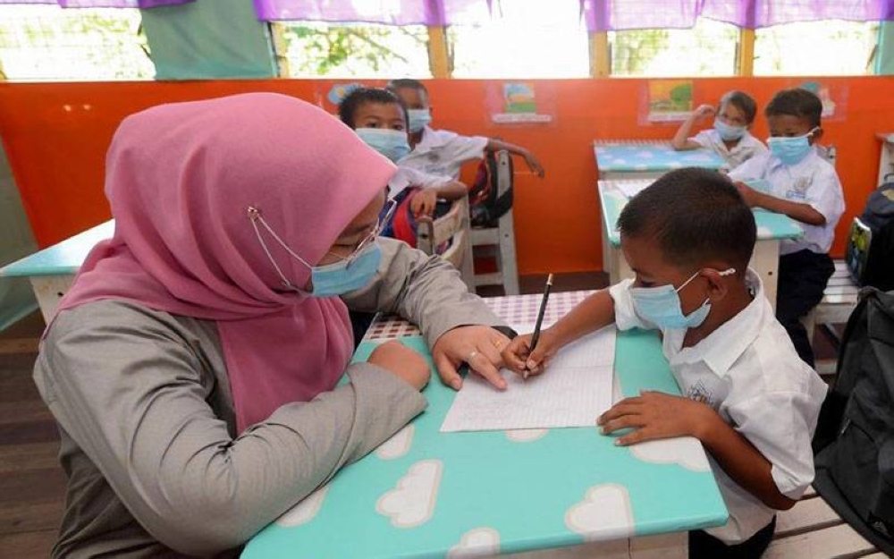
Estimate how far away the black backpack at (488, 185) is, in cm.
305.3
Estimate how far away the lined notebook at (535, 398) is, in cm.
85.6
